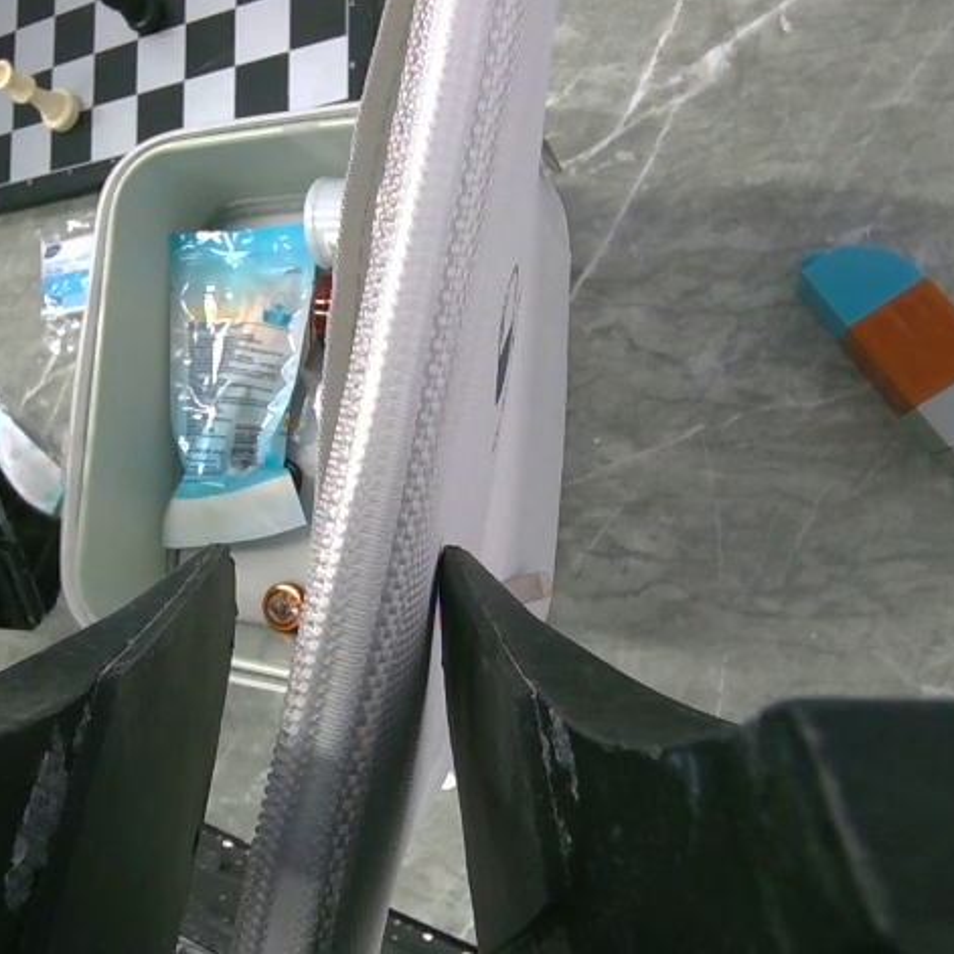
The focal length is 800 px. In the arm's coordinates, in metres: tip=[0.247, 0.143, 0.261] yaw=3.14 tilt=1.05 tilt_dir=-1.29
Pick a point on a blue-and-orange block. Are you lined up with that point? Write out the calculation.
Blue-and-orange block: at (930, 365)
Going straight down, the gripper lands at: (596, 552)
Offset right in the image ≈ 0.130 m
Offset up in the image ≈ 0.069 m
Image right, in the arm's axes = (cos(yaw), sin(yaw)) = (cos(3.14), sin(3.14)) = (-1.000, 0.002)
Image up, in the arm's axes = (-sin(yaw), cos(yaw)) = (-0.002, -1.000)
Move = offset right × image right + offset up × image up = 0.130 × (-1.000, 0.002) + 0.069 × (-0.002, -1.000) = (-0.130, -0.069) m
Target = tip + move = (0.247, 0.143) + (-0.130, -0.069) = (0.117, 0.074) m
Distance to move = √((-0.130)² + (-0.069)²) = 0.147 m
Lined up (within 0.02 m)? 0.147 ≥ 0.02, so no
